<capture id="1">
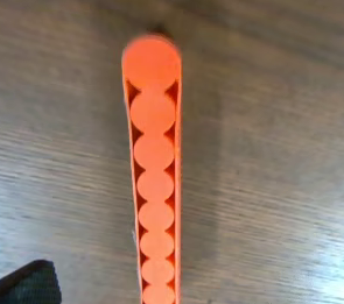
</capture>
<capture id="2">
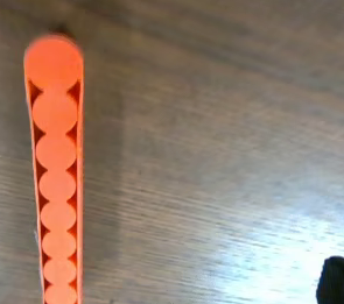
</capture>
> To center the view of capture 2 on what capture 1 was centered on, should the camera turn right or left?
left
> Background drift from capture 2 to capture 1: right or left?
right
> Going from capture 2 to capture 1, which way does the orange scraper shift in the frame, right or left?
right
